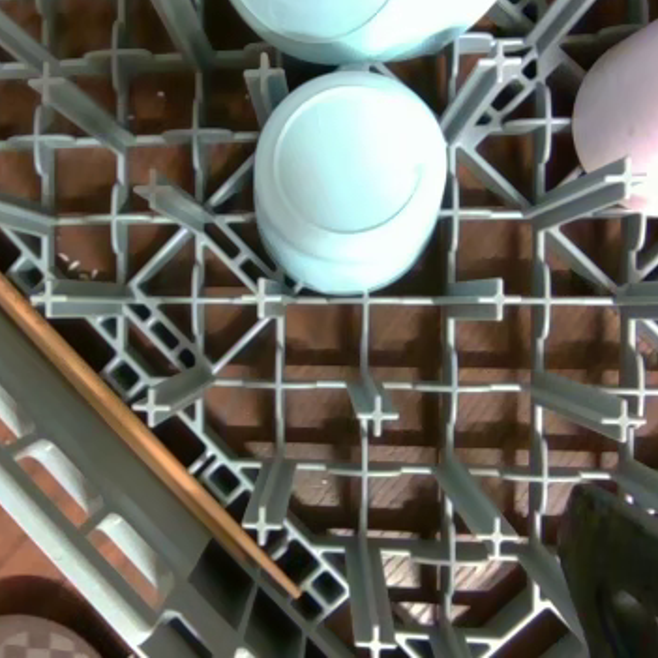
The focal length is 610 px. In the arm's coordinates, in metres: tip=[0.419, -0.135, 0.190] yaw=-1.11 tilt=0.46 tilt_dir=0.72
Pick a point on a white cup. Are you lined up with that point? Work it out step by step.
White cup: pixel (351, 173)
Going straight down, the gripper lands at: (306, 399)
Offset right in the image ≈ 0.018 m
Offset up in the image ≈ 0.079 m
Image right, in the arm's axes = (cos(yaw), sin(yaw)) = (cos(-1.11), sin(-1.11)) = (0.445, -0.896)
Image up, in the arm's axes = (-sin(yaw), cos(yaw)) = (0.896, 0.445)
Move = offset right × image right + offset up × image up = 0.018 × (0.445, -0.896) + 0.079 × (0.896, 0.445) = (0.079, 0.019) m
Goal = tip + move = (0.419, -0.135) + (0.079, 0.019) = (0.498, -0.116) m
Distance to move = √(0.079² + 0.019²) = 0.081 m
Lined up (within 0.02 m)? 0.081 ≥ 0.02, so no
